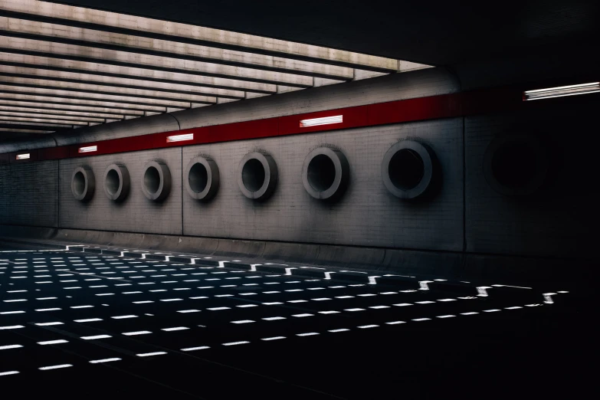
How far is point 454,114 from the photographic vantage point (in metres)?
13.0

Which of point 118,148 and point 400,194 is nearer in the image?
point 400,194

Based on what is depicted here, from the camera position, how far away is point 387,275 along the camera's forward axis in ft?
43.0

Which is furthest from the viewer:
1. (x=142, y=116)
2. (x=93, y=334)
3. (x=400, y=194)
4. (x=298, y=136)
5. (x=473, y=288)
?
(x=142, y=116)

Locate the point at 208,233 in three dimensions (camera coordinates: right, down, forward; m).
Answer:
(-2.62, 0.96, 19.45)

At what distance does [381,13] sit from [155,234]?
13.9 m

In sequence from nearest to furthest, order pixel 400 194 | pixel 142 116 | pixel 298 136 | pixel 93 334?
pixel 93 334
pixel 400 194
pixel 298 136
pixel 142 116

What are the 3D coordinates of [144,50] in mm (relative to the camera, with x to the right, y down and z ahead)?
(-2727, -2613, 11859)

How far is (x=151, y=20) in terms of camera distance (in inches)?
420

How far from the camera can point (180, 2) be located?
8.88m

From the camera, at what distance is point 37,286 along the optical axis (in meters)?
12.5

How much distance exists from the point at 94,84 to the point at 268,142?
15.1 feet

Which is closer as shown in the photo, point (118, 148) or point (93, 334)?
point (93, 334)

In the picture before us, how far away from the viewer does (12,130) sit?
24.8 m

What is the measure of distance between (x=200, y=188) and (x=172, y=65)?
23.4 feet

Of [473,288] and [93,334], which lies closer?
[93,334]

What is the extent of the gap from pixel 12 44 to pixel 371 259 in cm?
819

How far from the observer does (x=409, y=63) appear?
13312mm

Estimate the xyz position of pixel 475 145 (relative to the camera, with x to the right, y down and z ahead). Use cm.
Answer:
(331, -102, 1276)

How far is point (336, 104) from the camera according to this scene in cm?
1554

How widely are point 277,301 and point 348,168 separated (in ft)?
18.6

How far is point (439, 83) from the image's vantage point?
43.6 ft

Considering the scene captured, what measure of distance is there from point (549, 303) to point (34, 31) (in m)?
9.01
